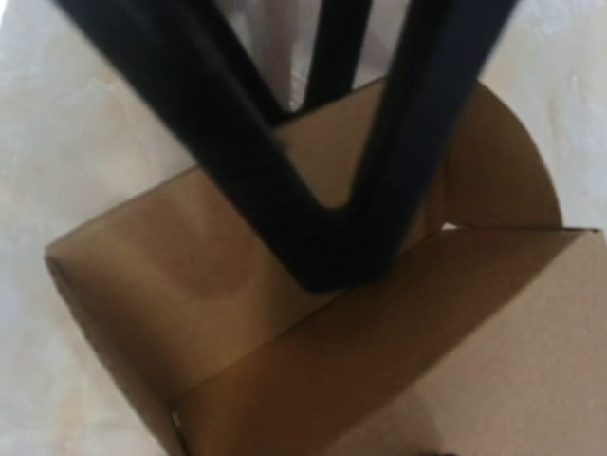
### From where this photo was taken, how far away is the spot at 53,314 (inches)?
It's 4.8 in away.

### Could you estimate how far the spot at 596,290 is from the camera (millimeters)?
Estimated at 107 mm.

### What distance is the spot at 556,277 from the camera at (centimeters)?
It's roughly 10.2 cm from the lens.

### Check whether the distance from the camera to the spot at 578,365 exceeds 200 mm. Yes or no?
No

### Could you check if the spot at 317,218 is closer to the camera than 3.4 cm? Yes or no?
No

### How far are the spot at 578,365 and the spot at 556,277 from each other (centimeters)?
2.4 cm or so.

